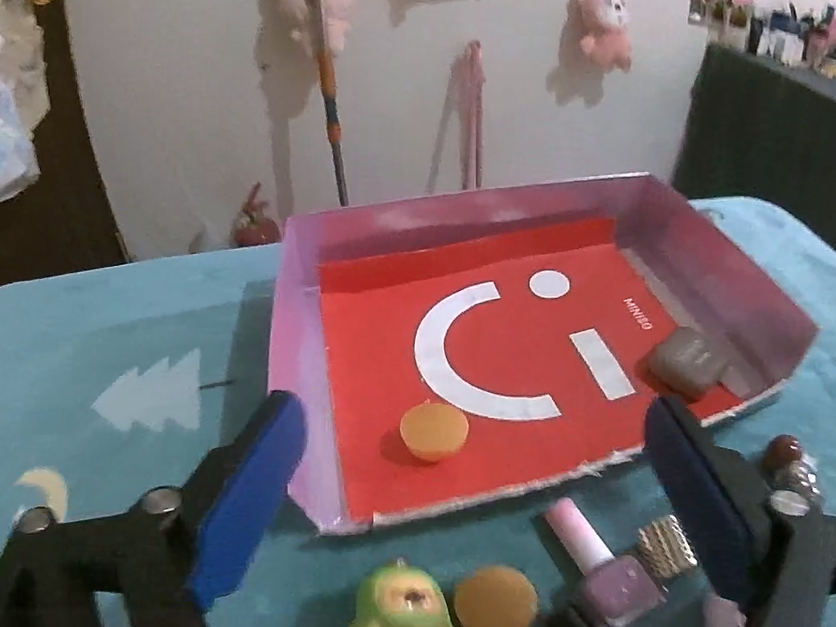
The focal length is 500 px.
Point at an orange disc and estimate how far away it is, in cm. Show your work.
Location: (433, 428)
Endpoints: (400, 432), (468, 432)
Apparent span = 468 - 400 = 68 px
Real span: about 3.7 cm
Distance = focal length * real span / apparent span = 500 * 3.7 / 68 = 27.2 cm
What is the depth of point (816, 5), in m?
1.36
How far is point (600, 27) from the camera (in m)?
1.17
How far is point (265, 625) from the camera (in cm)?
17.9
